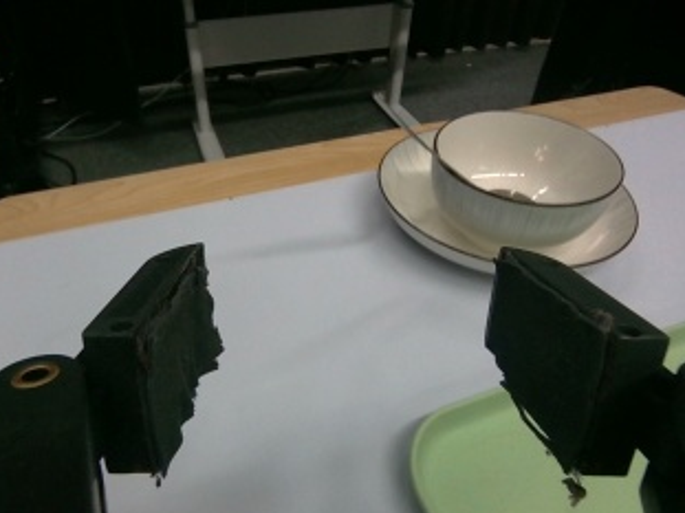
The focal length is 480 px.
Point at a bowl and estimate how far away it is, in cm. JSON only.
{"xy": [527, 172], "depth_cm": 34.4}
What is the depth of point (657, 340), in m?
0.068
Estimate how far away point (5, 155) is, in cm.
128.2
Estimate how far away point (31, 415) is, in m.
0.060
